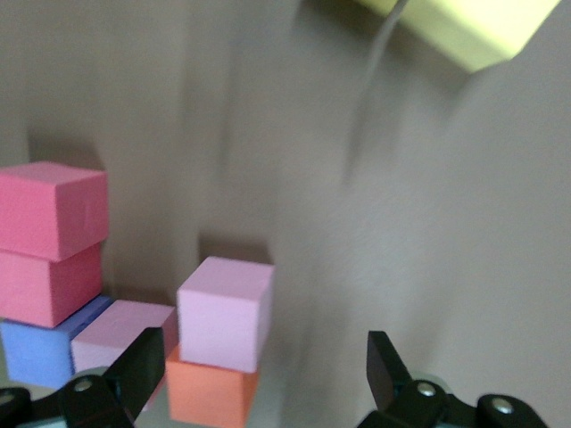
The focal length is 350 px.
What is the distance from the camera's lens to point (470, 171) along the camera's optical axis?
253 mm

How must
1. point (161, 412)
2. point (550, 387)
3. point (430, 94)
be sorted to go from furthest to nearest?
point (161, 412), point (550, 387), point (430, 94)

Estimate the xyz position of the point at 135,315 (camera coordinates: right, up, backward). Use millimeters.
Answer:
(-137, -87, -307)

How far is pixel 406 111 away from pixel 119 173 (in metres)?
0.235

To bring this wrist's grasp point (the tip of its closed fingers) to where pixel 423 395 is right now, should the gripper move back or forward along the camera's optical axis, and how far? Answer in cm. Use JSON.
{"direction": "back", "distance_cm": 6.2}

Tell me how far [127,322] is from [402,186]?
0.256 meters

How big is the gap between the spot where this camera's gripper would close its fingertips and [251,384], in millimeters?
150

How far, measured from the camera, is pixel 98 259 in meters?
0.314

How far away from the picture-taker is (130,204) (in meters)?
0.298

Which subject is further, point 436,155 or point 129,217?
point 129,217

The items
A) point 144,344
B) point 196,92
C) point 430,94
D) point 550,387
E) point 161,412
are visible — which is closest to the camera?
point 144,344

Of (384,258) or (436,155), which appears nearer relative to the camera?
(436,155)

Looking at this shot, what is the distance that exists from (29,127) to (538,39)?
391mm

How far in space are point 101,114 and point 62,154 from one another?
2.12 inches

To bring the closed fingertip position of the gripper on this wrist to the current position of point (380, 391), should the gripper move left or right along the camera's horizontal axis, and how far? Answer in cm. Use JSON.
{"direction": "right", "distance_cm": 4.5}

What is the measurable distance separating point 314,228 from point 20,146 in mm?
265

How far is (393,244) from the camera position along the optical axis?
27.6cm

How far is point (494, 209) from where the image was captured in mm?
258

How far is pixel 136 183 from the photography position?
0.958 feet

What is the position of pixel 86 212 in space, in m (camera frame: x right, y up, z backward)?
(-0.162, 0.004, -0.274)

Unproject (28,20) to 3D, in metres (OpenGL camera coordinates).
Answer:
(-0.201, 0.153, -0.266)

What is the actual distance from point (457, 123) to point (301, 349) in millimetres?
228

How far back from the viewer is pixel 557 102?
0.763 feet

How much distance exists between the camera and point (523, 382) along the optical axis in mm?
294

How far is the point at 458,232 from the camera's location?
266 mm

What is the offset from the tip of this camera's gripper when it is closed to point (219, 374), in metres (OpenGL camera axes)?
(-0.042, -0.056, -0.097)

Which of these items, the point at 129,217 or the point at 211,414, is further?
the point at 129,217
